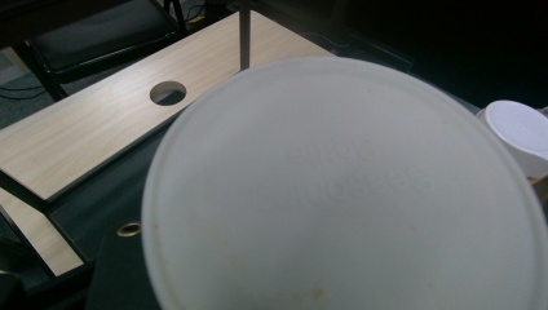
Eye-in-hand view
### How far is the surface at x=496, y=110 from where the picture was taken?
25.9 cm, roughly.

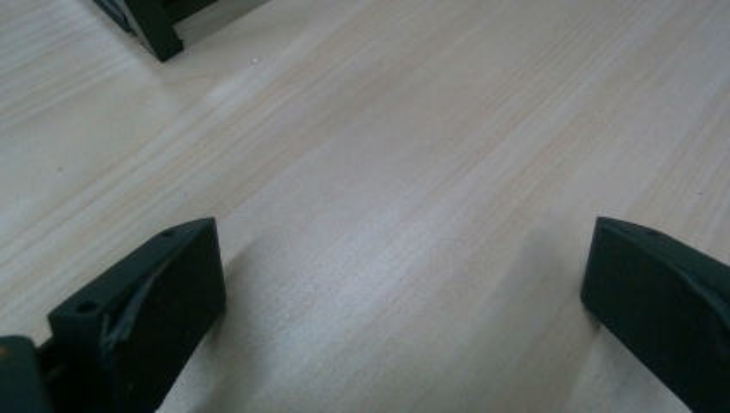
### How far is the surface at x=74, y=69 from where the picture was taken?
17.1 cm, roughly.

